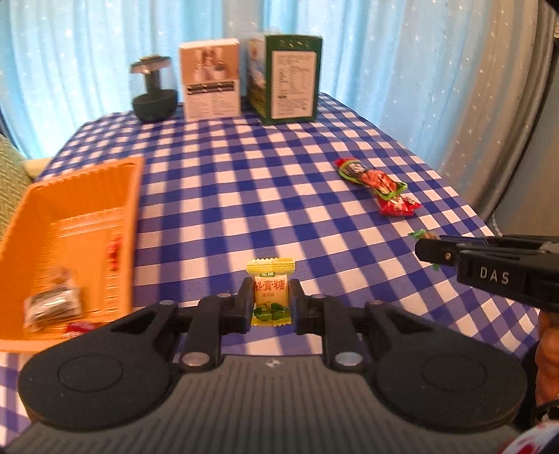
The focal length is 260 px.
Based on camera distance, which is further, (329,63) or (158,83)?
(329,63)

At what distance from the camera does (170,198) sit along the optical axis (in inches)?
14.59

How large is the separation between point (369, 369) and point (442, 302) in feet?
0.89

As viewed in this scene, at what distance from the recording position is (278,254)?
0.30m

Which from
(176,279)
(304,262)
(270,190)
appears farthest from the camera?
(270,190)

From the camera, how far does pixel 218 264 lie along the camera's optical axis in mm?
290

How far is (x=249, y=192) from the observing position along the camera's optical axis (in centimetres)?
38.5

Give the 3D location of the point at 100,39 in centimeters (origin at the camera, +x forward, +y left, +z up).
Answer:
(62.0, 63.4, 66.8)

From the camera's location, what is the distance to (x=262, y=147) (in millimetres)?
478

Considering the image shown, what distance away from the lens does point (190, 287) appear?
0.874 ft

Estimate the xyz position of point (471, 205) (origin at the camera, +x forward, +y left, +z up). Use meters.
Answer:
(1.068, -1.044, 0.081)

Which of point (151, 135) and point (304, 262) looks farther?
point (151, 135)

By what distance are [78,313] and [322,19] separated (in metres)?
0.91

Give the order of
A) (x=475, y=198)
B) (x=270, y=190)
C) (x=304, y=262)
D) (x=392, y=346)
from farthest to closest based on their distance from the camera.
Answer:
(x=475, y=198) > (x=270, y=190) > (x=304, y=262) > (x=392, y=346)

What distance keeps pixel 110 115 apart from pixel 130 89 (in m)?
0.18

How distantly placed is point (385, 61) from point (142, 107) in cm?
79.2

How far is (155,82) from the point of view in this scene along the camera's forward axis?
21.57 inches

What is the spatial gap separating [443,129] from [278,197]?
994 mm

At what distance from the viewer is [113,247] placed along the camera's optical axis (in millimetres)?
253

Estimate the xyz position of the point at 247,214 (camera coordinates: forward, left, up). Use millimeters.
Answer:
(353, 34, 9)

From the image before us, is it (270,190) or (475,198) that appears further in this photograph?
(475,198)

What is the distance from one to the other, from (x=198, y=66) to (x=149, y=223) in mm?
389

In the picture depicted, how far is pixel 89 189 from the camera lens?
0.32 metres
